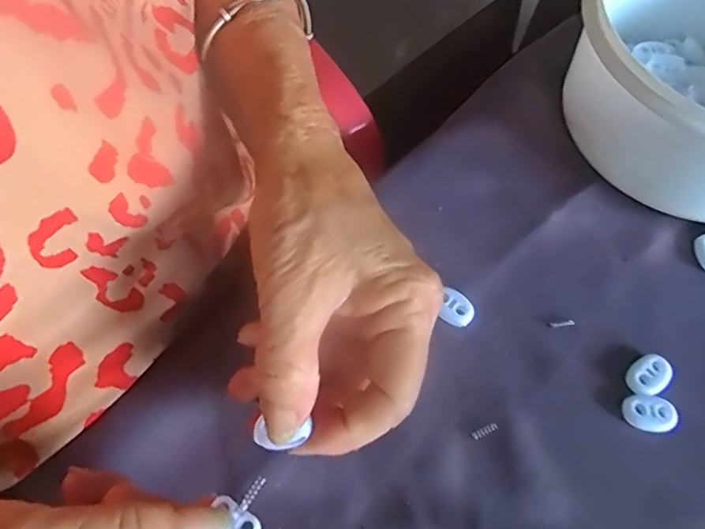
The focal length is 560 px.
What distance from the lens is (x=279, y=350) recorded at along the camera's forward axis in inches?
7.29

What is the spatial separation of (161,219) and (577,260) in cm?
20.3

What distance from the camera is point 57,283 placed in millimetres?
213

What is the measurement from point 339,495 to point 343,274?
9.8 centimetres

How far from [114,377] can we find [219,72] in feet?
0.465

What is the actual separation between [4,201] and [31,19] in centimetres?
5.8

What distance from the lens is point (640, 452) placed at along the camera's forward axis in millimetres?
242

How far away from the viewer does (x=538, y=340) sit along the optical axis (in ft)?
0.878

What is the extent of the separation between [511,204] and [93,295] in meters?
0.211

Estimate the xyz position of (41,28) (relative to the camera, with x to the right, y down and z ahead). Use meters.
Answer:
(-0.087, -0.066, 0.156)

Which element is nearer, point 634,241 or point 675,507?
point 675,507

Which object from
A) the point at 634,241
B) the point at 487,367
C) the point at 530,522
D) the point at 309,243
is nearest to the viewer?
the point at 309,243

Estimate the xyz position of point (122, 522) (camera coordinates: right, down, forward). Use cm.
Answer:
(-6.3, 7.0, 15.2)

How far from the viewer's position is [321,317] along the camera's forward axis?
0.194 metres

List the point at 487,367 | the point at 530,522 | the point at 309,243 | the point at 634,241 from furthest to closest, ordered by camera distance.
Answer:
the point at 634,241
the point at 487,367
the point at 530,522
the point at 309,243

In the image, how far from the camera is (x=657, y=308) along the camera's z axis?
0.913ft

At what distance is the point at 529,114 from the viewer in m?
0.332

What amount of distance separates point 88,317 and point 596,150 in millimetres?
272

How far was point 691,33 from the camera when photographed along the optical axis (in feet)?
1.155

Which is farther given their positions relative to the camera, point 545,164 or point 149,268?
point 545,164

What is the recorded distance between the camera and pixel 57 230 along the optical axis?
198mm

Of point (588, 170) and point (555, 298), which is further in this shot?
point (588, 170)

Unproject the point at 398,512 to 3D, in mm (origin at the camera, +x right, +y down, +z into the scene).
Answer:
(19, 101, 227)
